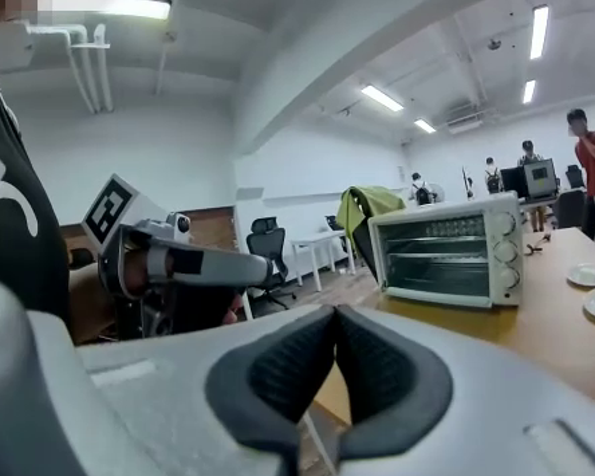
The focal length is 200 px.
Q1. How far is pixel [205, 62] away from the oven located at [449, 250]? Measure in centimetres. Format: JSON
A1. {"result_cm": 336.4}

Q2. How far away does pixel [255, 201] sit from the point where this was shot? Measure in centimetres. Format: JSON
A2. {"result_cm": 303.5}

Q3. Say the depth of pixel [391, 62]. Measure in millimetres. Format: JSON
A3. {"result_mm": 2302}

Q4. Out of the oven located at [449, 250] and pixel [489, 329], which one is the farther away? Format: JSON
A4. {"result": "oven located at [449, 250]"}

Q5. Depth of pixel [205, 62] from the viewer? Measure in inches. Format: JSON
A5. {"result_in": 82.6}

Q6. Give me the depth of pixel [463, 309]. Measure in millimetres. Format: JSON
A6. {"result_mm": 419}

